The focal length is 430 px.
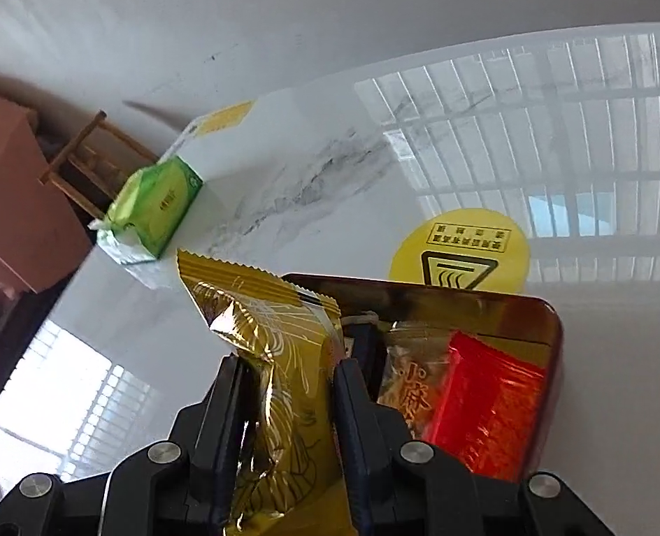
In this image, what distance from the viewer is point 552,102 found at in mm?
320

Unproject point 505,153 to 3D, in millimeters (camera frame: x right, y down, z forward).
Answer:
(141, -90, 315)

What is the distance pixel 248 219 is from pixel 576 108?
0.335 m

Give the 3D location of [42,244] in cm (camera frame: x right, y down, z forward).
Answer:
(-146.6, -11.8, 184.8)

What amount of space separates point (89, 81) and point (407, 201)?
70.80 inches

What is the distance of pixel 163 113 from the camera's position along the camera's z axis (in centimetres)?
157.7

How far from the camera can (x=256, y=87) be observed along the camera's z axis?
131.8 centimetres

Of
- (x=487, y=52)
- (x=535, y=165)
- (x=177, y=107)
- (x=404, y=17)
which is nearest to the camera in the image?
(x=535, y=165)

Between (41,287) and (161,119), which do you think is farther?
(41,287)

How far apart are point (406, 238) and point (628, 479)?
22.2 centimetres

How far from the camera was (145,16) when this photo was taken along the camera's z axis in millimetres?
1176

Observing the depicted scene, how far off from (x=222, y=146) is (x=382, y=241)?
0.381 meters

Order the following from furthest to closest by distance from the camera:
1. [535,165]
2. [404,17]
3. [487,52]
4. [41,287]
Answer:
[41,287] → [404,17] → [487,52] → [535,165]

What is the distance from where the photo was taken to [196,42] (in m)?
1.224

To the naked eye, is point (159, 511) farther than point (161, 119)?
No

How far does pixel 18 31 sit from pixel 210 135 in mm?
1638

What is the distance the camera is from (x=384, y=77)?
49.1 cm

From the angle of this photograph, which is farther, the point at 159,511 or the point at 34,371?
the point at 34,371

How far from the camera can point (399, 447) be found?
0.079m

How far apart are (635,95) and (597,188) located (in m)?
0.120

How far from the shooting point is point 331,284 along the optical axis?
0.839 feet

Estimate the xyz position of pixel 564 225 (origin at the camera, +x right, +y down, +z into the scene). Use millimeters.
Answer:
(153, -27, 250)

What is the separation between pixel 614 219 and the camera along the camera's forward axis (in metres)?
0.231
